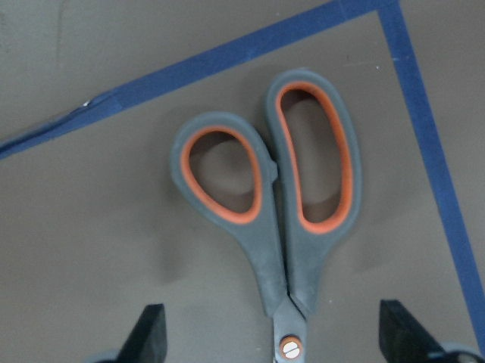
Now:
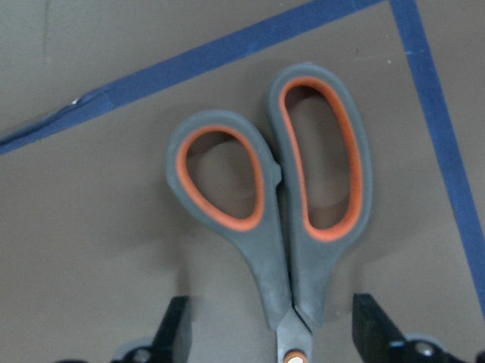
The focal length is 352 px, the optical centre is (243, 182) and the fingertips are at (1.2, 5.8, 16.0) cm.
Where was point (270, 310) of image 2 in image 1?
[267, 298]
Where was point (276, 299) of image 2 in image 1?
[273, 288]
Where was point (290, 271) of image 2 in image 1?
[286, 262]
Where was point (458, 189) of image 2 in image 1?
[442, 185]
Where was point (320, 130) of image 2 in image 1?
[313, 130]
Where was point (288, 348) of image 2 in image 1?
[284, 333]
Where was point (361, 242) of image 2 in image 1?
[352, 234]
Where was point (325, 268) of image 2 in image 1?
[318, 258]
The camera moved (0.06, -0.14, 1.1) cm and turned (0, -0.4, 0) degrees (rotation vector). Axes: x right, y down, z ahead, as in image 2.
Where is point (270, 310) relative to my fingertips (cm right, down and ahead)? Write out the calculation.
Same point in image 1: (267, 298)
Lens distortion: small
Corrected for the turn = (267, 298) rotated by (0, 0.4, 0) degrees = (269, 298)
Disparity in y = 298 − 310 = -12 px
Pixels from centre = 298 − 182 = 116 px
Depth = (focal length × move down − pixels from centre × move ahead) / disparity = (352 × (-0.14) − 116 × 1.1) / (-12) = (-49.28 − 127.6) / (-12) = -176.88 / (-12) = 14.7 cm
Right of the camera = (x − centre x) × depth / focal length = (270 − 243) × 14.7 / 352 = 1.1 cm
Down from the camera = (y − centre y) × depth / focal length = (310 − 182) × 14.7 / 352 = 5.3 cm
Offset = (right, down, depth) − fingertips = (1.1, 5.3, 14.7) − (1.2, 5.8, 16.0) = (-0.1, -0.5, -1.3) cm
If I closed now, would that point be between the fingertips? yes
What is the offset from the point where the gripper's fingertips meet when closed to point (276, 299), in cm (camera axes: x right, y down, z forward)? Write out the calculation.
Same point in image 1: (273, 288)
Lens distortion: small
Corrected for the turn = (273, 288) rotated by (0, 0.4, 0) degrees = (275, 288)
Disparity in y = 288 − 299 = -11 px
Pixels from centre = 288 − 182 = 106 px
Depth = (focal length × move down − pixels from centre × move ahead) / disparity = (352 × (-0.14) − 106 × 1.1) / (-11) = (-49.28 − 116.6) / (-11) = -165.88 / (-11) = 15.1 cm
Right of the camera = (x − centre x) × depth / focal length = (276 − 243) × 15.1 / 352 = 1.4 cm
Down from the camera = (y − centre y) × depth / focal length = (299 − 182) × 15.1 / 352 = 5.0 cm
Offset = (right, down, depth) − fingertips = (1.4, 5.0, 15.1) − (1.2, 5.8, 16.0) = (0.2, -0.8, -0.9) cm
If I closed now, would that point be between the fingertips? yes
